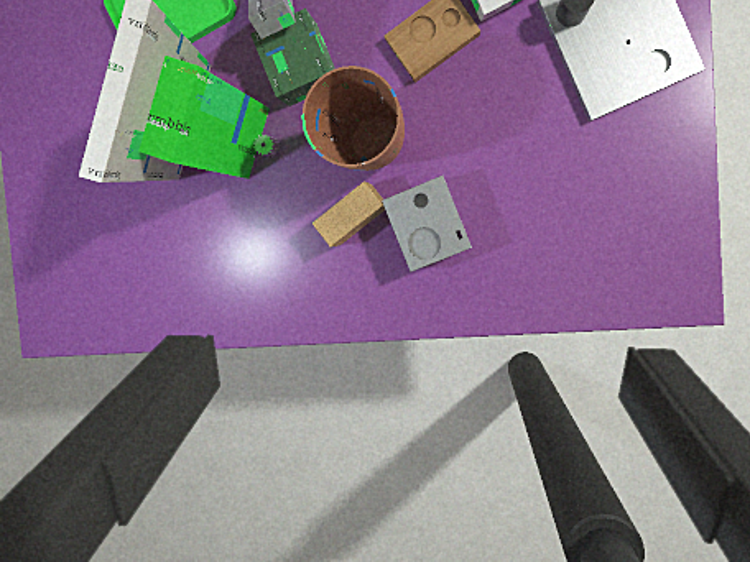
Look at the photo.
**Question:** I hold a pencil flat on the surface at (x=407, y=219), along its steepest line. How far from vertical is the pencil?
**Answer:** 89 deg

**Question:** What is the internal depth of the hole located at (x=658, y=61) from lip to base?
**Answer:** 0.5 cm

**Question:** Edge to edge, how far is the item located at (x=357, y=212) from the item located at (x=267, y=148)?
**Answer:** 10.0 cm

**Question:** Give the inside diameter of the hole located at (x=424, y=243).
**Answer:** 3.6 cm

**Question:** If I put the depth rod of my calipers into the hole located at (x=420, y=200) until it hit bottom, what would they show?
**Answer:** 1.9 cm

